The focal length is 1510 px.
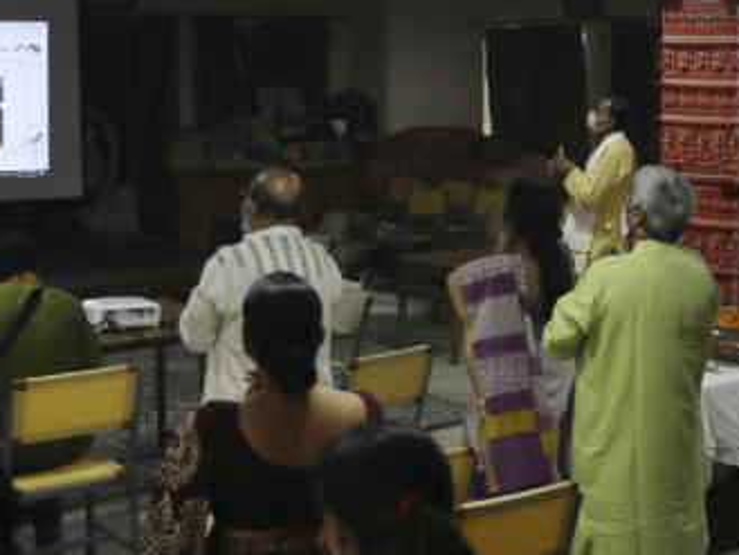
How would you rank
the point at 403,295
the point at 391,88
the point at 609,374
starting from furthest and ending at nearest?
the point at 391,88 → the point at 403,295 → the point at 609,374

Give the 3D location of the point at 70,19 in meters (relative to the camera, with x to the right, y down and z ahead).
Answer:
(-2.09, -1.83, 11.47)

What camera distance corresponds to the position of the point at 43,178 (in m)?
11.4

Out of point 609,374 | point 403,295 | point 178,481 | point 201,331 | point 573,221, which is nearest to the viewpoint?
point 178,481

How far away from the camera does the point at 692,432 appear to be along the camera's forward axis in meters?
4.05

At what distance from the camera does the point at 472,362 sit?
15.7 feet

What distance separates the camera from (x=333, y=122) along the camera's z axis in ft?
46.7

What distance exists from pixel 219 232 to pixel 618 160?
9.09ft

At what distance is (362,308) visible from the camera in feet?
23.6

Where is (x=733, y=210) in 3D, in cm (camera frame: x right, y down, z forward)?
(185, -35, 758)

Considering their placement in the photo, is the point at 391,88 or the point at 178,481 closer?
the point at 178,481

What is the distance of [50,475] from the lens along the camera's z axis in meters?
5.46

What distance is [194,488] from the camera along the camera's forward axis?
2.84 meters

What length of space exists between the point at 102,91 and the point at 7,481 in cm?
1197

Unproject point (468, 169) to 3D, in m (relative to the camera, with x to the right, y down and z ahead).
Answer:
(0.87, -0.93, 13.20)

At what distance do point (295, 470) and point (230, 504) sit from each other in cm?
14

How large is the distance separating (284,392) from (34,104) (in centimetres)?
881

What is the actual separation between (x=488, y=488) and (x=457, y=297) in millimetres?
643

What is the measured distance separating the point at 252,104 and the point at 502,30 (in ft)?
7.76

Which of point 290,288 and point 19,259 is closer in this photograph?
point 290,288

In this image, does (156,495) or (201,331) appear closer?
(156,495)

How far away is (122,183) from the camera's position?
1341 cm

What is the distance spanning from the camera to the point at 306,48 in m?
14.4
